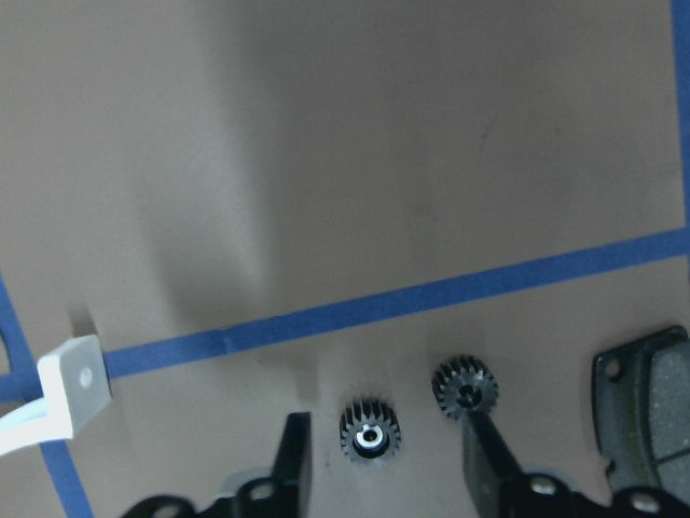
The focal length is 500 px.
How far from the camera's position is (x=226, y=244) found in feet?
0.564

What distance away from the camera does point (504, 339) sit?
186mm

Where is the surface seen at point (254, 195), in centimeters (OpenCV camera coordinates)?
(-3.2, -2.1, 16.9)

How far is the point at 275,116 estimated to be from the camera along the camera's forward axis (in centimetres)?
16.4

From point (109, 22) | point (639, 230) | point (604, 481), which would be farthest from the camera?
point (604, 481)

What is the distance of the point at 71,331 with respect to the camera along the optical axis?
175 millimetres

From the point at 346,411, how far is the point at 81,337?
3.83 inches

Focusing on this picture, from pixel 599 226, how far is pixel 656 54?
60mm

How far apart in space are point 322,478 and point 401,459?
0.103 ft

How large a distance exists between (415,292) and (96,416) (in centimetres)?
12.4

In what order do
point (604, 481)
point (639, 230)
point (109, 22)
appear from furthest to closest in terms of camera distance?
point (604, 481)
point (639, 230)
point (109, 22)

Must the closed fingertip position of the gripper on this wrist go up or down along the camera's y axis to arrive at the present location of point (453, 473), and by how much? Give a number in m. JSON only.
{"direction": "down", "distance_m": 0.026}

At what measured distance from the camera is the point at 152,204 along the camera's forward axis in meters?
0.168

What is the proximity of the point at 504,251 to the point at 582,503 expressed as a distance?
8.9cm

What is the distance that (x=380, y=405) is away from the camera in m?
0.186

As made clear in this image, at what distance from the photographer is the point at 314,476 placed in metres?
0.192

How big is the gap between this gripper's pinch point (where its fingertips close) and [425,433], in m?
0.037

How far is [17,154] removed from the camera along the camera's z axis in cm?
16.2

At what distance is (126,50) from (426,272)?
12.3cm

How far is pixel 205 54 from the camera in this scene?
0.520 ft

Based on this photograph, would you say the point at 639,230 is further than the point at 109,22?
Yes

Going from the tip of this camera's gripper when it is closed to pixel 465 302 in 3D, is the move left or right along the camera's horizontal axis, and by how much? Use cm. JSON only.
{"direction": "right", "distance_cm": 3.0}

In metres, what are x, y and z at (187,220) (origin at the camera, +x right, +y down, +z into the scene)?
(-0.055, -0.013, 0.169)

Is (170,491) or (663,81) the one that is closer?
(663,81)

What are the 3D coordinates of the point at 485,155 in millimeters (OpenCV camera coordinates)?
(47, -35, 171)

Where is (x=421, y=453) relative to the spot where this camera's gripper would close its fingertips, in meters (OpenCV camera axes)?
(0.016, 0.018, 0.033)
